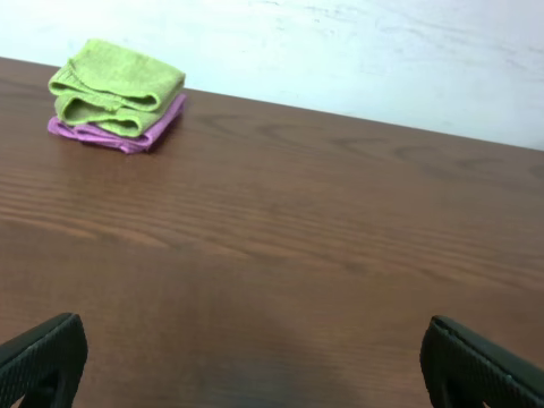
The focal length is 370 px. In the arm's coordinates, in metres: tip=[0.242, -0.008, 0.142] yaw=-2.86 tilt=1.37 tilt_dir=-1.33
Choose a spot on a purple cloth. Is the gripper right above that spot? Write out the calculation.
Purple cloth: pixel (91, 134)
Spot straight below the gripper: below the picture
Offset right in the picture ≈ -0.154 m
Offset up in the picture ≈ 0.313 m
Picture right, in the arm's axes = (cos(yaw), sin(yaw)) = (cos(-2.86), sin(-2.86)) = (-0.961, -0.278)
Picture up, in the arm's axes = (-sin(yaw), cos(yaw)) = (0.278, -0.961)
Move = offset right * picture right + offset up * picture up = -0.154 * (-0.961, -0.278) + 0.313 * (0.278, -0.961) = (0.235, -0.258) m
Target = tip + move = (0.242, -0.008) + (0.235, -0.258) = (0.477, -0.266) m
Distance to move = sqrt(0.235^2 + (-0.258)^2) = 0.349 m
Lined up (within 0.02 m)? 0.349 >= 0.02, so no
